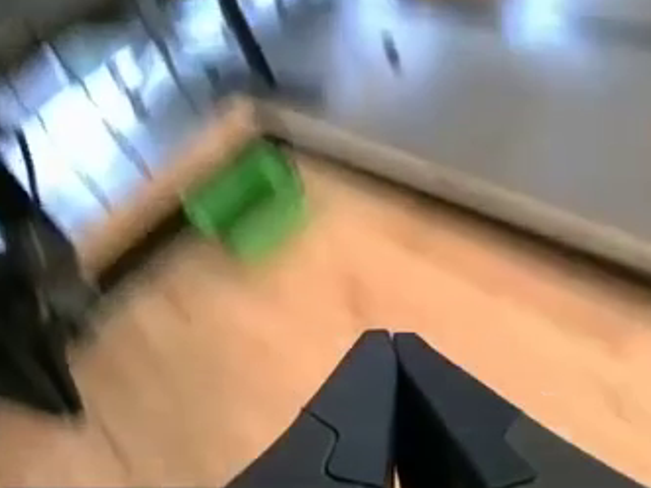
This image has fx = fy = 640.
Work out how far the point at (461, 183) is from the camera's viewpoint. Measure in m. ~0.589 m.
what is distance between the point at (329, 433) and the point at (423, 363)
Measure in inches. ~1.0 in.
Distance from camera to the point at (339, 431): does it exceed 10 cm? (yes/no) No.
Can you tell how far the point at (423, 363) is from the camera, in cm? ~8.9 cm.
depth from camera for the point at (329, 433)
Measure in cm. ~6.7 cm.
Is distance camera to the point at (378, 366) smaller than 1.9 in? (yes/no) No.
